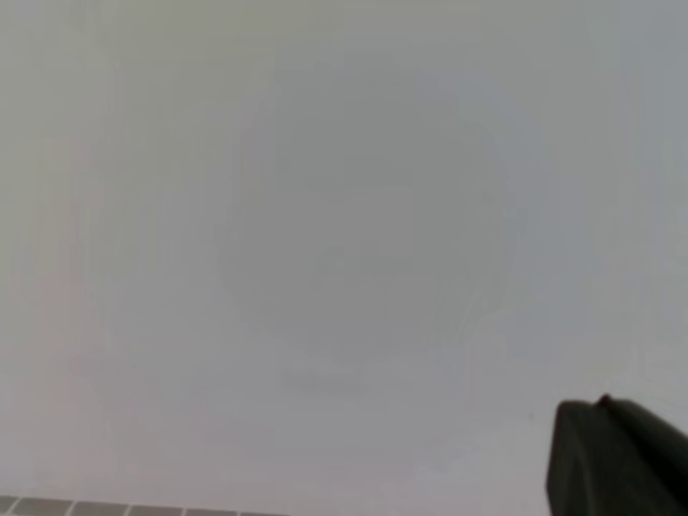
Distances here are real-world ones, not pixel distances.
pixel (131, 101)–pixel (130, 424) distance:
25 cm
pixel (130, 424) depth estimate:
52 cm
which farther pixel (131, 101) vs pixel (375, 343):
Pixel (375, 343)
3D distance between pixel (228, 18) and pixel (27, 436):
36 cm
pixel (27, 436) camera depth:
53 cm
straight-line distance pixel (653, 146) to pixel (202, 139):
28 cm
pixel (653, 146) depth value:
40 cm
